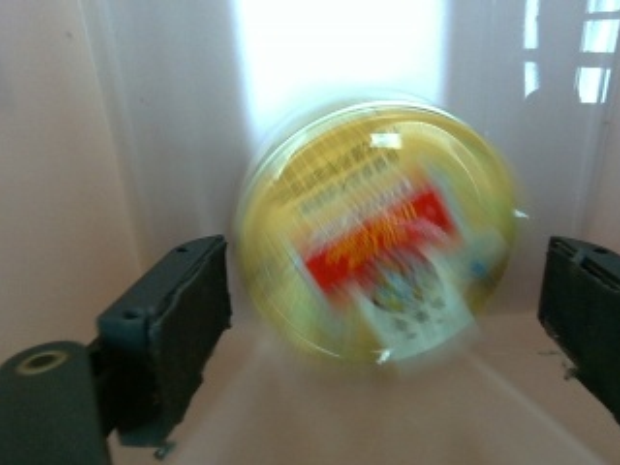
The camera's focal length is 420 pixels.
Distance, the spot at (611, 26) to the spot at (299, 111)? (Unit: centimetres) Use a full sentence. distance from the spot at (611, 26) to the spot at (299, 111) is roughly 8.8 cm
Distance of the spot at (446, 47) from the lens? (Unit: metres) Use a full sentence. The spot at (446, 47) sits 0.113 m from the camera.
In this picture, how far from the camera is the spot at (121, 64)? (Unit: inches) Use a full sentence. In camera coordinates, the spot at (121, 64) has a depth of 4.7 in.
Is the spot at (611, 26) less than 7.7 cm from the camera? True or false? false
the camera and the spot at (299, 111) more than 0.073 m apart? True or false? true
